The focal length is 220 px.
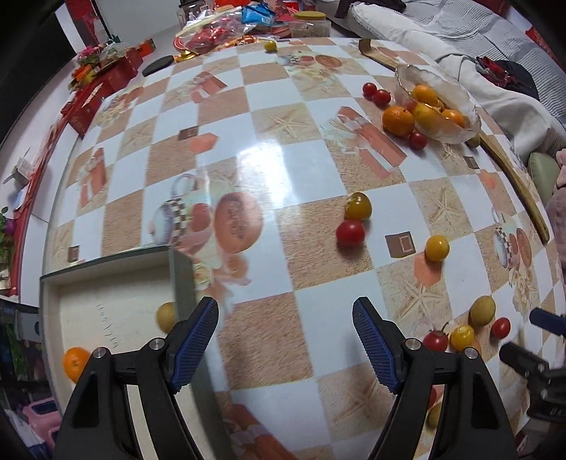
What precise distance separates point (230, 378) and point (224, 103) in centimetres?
28.8

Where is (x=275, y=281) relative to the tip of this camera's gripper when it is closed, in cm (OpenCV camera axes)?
(-0.7, -0.6, 2.5)

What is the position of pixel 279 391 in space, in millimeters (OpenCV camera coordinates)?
(-4, 107, 130)

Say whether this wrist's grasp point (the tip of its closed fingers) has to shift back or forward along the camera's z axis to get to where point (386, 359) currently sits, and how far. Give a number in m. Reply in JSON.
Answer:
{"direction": "back", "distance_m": 0.062}

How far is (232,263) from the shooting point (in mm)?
161

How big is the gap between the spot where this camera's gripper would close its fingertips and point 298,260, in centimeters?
3.7

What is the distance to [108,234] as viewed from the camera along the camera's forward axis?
176 mm

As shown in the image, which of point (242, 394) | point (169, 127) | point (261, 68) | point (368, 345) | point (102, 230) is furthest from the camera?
point (261, 68)

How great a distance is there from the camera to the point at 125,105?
9.93 inches

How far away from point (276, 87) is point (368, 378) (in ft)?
1.058

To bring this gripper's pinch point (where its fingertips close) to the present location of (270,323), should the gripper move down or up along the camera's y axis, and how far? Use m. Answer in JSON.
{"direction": "down", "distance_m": 0.023}

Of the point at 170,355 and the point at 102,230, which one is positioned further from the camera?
the point at 102,230

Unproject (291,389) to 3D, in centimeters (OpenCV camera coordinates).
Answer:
(0.5, 10.6, 13.0)

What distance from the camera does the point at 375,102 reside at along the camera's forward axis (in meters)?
0.214

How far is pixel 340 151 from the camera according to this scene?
7.47 inches

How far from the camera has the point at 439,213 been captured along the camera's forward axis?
166mm

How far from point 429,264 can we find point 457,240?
46 millimetres

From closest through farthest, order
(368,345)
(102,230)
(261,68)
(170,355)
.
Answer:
(170,355) < (368,345) < (102,230) < (261,68)

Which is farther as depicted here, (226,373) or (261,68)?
(261,68)

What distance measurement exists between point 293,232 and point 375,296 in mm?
79

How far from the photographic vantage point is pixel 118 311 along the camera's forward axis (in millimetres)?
145

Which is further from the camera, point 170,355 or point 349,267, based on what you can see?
point 349,267

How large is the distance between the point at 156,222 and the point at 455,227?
0.283 meters

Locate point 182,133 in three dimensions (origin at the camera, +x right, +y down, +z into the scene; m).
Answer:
(-0.120, -0.126, 0.211)

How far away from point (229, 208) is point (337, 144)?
118 millimetres

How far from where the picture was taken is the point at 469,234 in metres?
0.158

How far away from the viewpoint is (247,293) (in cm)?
15.4
